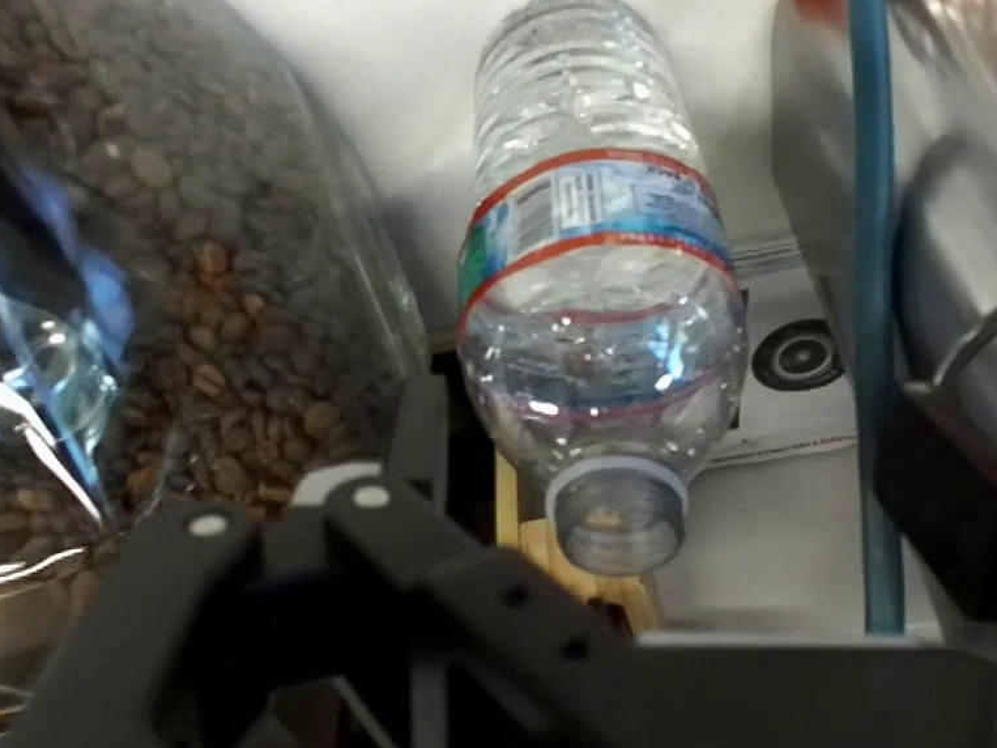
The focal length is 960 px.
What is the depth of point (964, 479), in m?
0.135
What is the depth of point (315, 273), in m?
0.270
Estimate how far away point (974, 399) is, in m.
0.185
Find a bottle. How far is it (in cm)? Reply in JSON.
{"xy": [599, 232], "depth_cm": 21.7}
